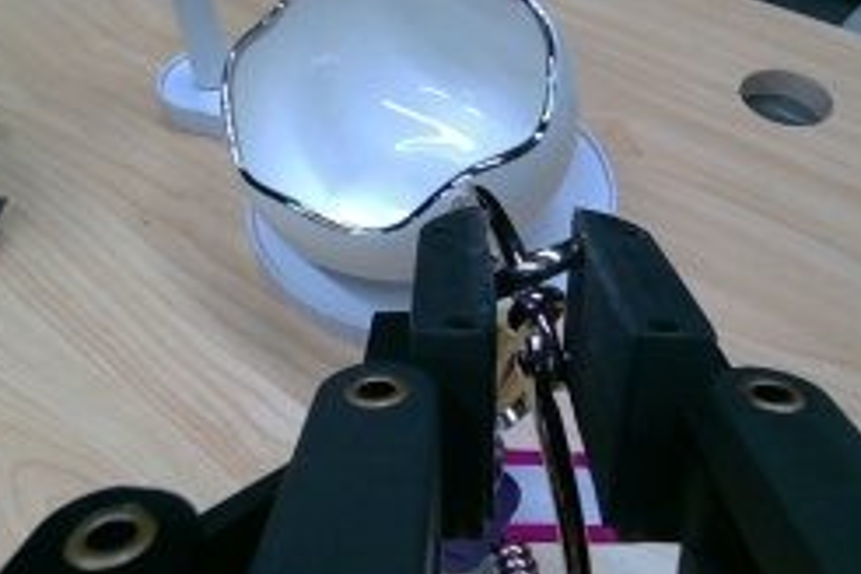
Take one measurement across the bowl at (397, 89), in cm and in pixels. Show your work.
Real span ~ 12.6 cm
Edge pixels: (242, 175), (559, 35)
Span in the image = sqrt((559 - 242)**2 + (175 - 35)**2) = 347 px
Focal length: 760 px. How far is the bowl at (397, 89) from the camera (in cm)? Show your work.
Depth = focal length * real span / span in the image = 760 * 12.6 / 347 = 27.6 cm
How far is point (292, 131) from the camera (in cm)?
28.1
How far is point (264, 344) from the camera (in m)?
0.312
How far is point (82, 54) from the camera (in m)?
0.444
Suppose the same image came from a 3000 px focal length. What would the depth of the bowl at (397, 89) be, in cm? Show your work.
Depth = focal length * real span / span in the image = 3000 * 12.6 / 347 = 108.9 cm
